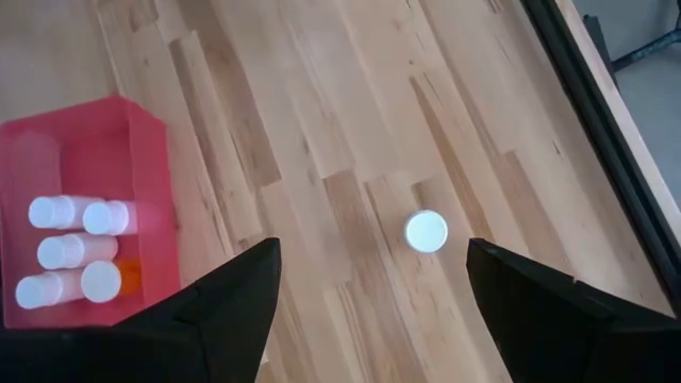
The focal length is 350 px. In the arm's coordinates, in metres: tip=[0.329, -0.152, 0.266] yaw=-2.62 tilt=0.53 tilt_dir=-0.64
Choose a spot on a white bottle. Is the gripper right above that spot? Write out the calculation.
White bottle: at (67, 251)
Where the gripper would land: (409, 240)
Offset right in the image ≈ -0.374 m
Offset up in the image ≈ -0.017 m
Image right, in the arm's axes = (cos(yaw), sin(yaw)) = (cos(-2.62), sin(-2.62)) = (-0.867, -0.498)
Image up, in the arm's axes = (-sin(yaw), cos(yaw)) = (0.498, -0.867)
Move = offset right × image right + offset up × image up = -0.374 × (-0.867, -0.498) + (-0.017) × (0.498, -0.867) = (0.316, 0.201) m
New position = tip + move = (0.329, -0.152) + (0.316, 0.201) = (0.645, 0.049) m
Distance to move = √(0.316² + 0.201²) = 0.375 m
Lined up (within 0.02 m)? 0.375 ≥ 0.02, so no
